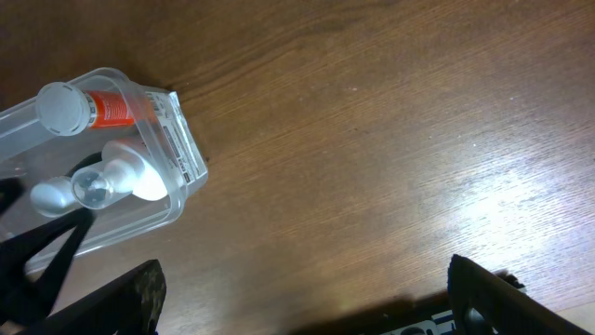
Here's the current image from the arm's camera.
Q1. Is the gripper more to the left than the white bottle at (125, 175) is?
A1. no

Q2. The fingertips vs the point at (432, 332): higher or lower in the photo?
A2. higher

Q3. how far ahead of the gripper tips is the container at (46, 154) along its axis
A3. 10.1 inches

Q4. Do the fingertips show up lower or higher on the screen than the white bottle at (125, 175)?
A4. lower

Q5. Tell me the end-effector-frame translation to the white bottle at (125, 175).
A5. 4.9 inches to the left, 1.0 inches down and 4.9 inches forward

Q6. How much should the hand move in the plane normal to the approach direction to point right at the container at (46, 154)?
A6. 11.8 inches to the left and 2.5 inches down

